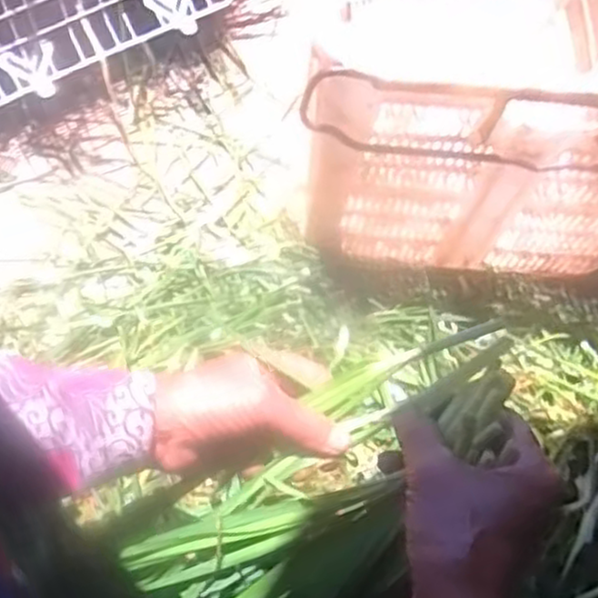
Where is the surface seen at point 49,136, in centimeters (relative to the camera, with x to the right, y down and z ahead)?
(-38.1, -24.1, 108.9)

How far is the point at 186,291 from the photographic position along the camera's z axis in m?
0.943

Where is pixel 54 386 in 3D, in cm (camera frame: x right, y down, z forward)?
(-13.6, 4.9, 38.3)

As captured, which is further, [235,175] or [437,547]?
[235,175]

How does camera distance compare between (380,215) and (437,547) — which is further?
(380,215)

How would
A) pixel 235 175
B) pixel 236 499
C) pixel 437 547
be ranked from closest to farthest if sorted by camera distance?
pixel 437 547 → pixel 236 499 → pixel 235 175

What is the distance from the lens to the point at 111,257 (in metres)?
0.986

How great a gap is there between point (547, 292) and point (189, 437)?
2.432ft

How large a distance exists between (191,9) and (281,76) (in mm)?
192

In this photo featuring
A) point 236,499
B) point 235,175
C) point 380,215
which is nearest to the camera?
point 236,499

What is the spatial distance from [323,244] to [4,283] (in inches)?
17.12

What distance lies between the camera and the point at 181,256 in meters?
0.993

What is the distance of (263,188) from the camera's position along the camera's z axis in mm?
1098

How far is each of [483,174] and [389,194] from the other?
0.351 feet

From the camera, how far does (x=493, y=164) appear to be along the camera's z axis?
0.842 m

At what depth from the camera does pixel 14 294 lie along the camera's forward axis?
3.094ft

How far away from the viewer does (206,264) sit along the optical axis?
0.964m

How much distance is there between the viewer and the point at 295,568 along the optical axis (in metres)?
0.428

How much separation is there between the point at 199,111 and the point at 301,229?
27.0cm

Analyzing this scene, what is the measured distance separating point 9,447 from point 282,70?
970mm

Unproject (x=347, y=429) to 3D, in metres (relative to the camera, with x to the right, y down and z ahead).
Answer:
(0.027, 0.079, 0.431)

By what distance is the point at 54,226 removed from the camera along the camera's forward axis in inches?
39.71
